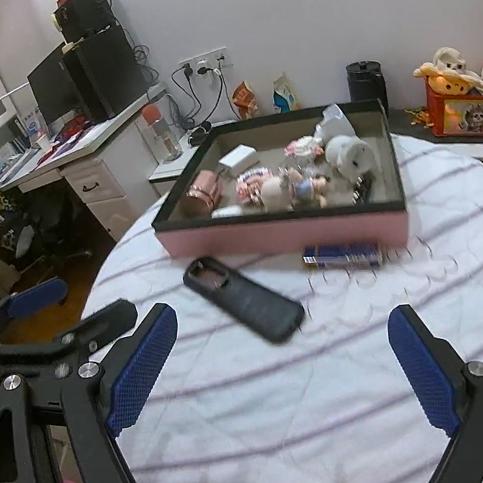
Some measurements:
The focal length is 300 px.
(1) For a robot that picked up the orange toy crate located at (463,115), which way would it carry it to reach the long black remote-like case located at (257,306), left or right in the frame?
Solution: left
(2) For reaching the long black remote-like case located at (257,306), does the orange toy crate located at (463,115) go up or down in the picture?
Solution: down
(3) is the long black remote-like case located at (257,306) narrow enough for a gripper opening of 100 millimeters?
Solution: yes
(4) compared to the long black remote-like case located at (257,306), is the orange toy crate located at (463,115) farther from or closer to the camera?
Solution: farther
